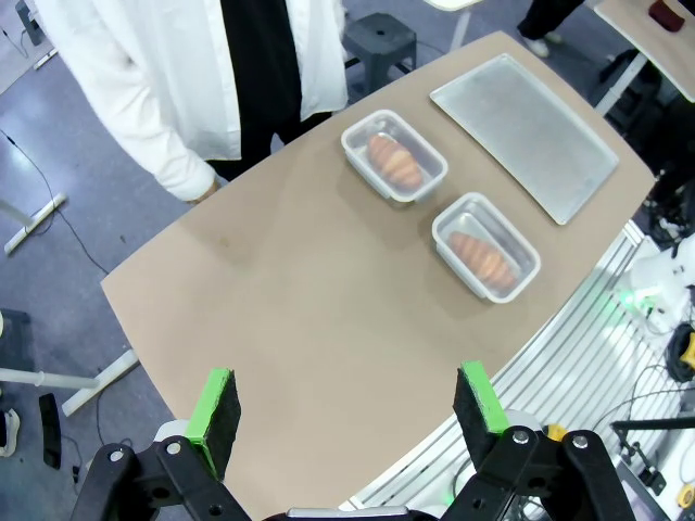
Q: How far away from the viewer does the spot at pixel x=419, y=426 sit?
1. 61.5 cm
2. 100.4 cm
A: 1
Q: How far off is the spot at pixel x=241, y=295 from whoever took this picture?
1. 27.3 cm
2. 67.3 cm
3. 42.8 cm
4. 105.6 cm
A: 2
Q: I want to know how far the spot at pixel x=425, y=474 is from the spot at pixel x=76, y=106.
1. 436.9 cm
2. 260.9 cm
A: 2
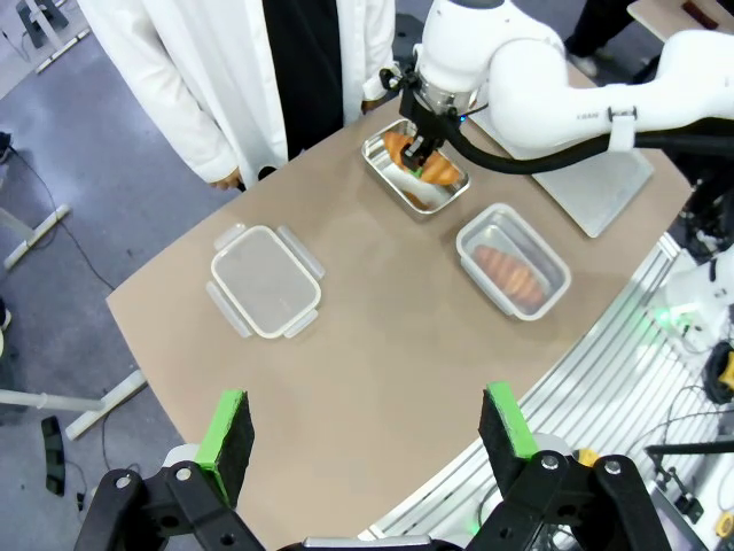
Q: How far away from the viewer does the spot at pixel x=34, y=229 sit?
1. 81.6 cm
2. 57.0 cm
3. 116.9 cm
4. 167.4 cm
A: 4
Q: How far off is the spot at pixel x=45, y=340 from whoever took this picture?
1. 101.1 cm
2. 151.5 cm
A: 2
Q: I want to know how far the spot at pixel x=460, y=300 is from the spot at pixel x=637, y=299.
1. 19.0 cm
2. 50.9 cm
3. 31.1 cm
4. 83.2 cm
A: 2
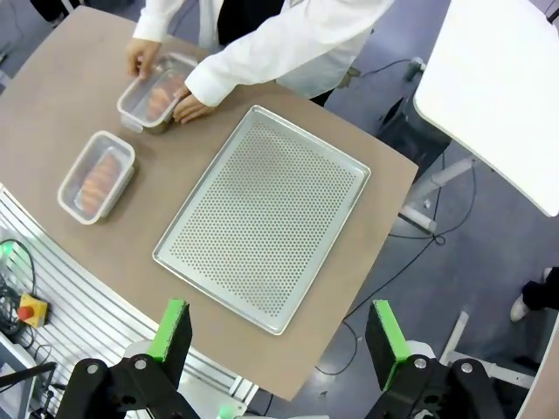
Q: How far away from the viewer does the spot at pixel x=102, y=236 sit?
1. 62.2 cm
2. 105.2 cm
A: 1
Q: How far off is the spot at pixel x=113, y=226 from whoever took this picture?
1. 39.6 cm
2. 99.5 cm
3. 62.8 cm
A: 3
Q: I want to know how far the spot at pixel x=73, y=69 is from the spot at pixel x=113, y=226.
1. 49.8 cm
2. 12.3 cm
3. 24.7 cm
4. 100.3 cm
A: 1
